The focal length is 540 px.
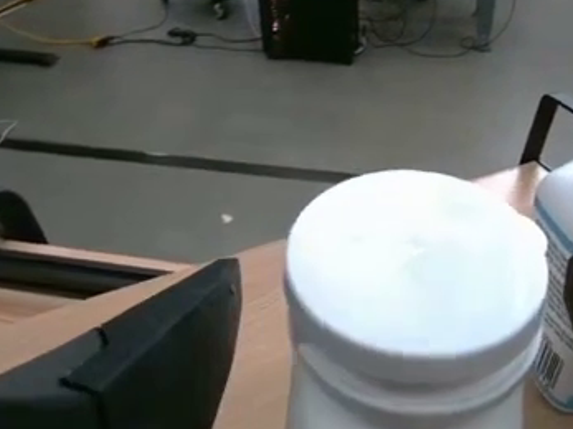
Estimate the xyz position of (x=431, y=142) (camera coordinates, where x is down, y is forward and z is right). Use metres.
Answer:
(-0.274, 2.001, 0.558)

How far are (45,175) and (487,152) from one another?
5.181ft

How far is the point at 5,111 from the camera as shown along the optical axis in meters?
2.359

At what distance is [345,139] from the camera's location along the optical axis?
2.053 meters

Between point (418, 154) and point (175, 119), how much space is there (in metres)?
0.983

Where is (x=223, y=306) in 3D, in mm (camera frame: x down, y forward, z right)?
(16, 98, -11)

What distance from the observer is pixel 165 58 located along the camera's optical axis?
2.695m

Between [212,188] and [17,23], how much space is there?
2017mm

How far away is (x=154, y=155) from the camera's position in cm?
203.0

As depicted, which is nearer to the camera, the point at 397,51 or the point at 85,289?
the point at 85,289

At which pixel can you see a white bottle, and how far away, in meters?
[411,322], 0.079 meters

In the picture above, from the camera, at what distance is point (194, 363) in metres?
0.087

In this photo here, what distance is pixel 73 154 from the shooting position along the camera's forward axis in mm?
2070

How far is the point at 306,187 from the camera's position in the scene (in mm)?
1836

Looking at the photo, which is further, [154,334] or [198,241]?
[198,241]

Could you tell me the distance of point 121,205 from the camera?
1819mm

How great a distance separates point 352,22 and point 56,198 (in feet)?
4.762

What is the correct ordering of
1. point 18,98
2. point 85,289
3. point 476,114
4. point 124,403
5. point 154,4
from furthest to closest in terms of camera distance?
point 154,4
point 18,98
point 476,114
point 85,289
point 124,403
